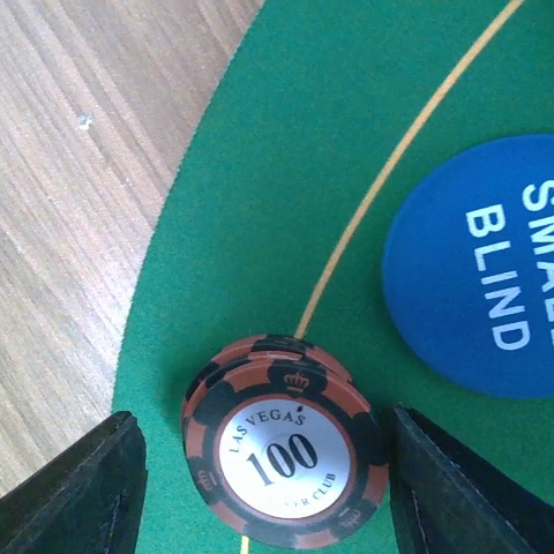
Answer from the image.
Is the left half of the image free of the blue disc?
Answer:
yes
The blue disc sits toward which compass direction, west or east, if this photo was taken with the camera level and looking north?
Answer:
east
